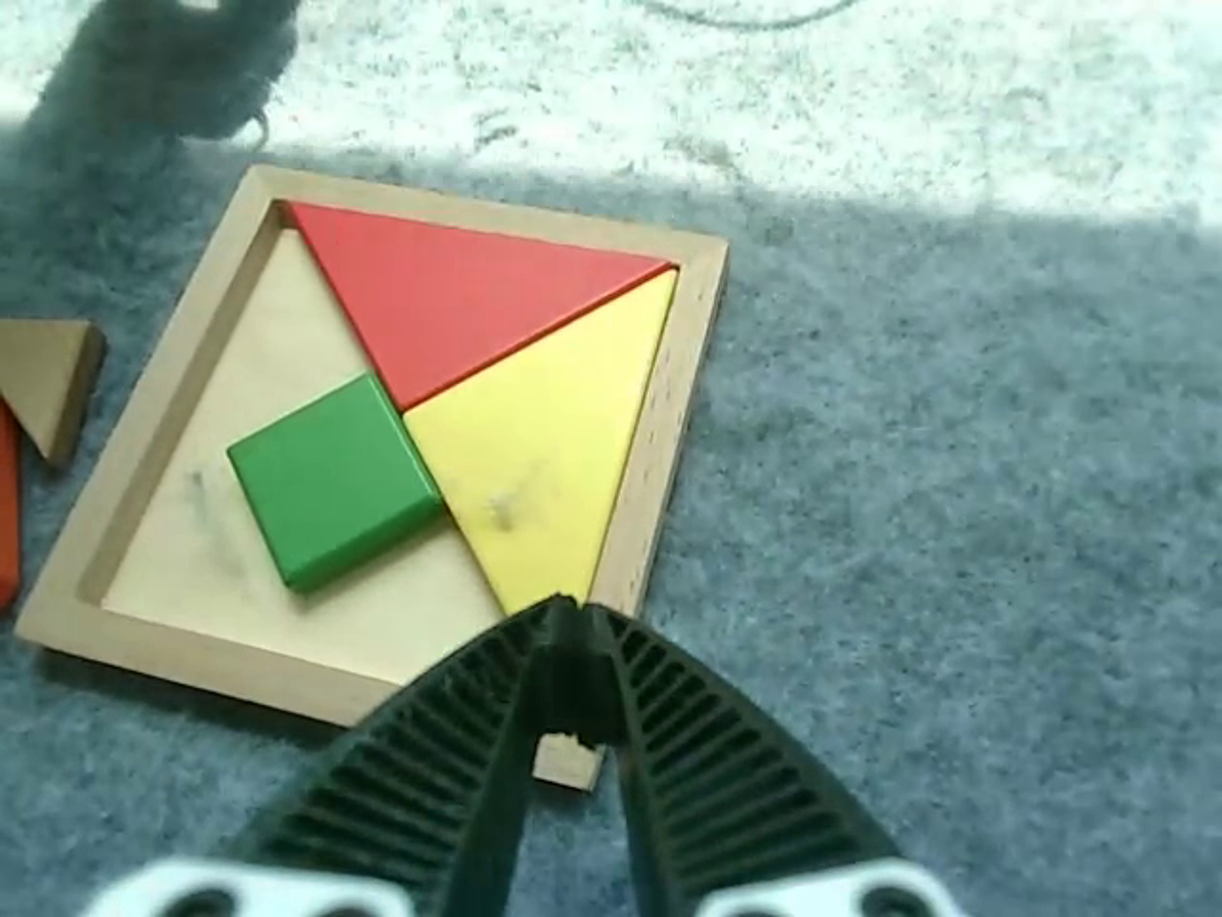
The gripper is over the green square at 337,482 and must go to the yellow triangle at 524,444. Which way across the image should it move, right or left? right
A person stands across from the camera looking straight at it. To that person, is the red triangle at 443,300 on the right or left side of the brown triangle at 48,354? left
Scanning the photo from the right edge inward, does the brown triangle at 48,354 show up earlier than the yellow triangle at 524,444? no
